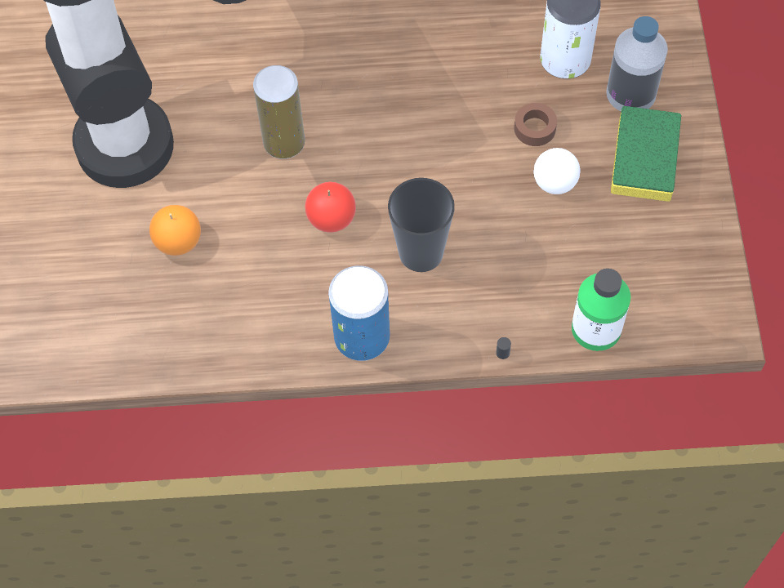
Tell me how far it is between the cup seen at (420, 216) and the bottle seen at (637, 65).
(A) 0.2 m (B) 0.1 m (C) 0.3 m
C
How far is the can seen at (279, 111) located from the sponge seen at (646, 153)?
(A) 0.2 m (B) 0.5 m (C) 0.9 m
B
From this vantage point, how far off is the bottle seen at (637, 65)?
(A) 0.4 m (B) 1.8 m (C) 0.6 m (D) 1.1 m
B
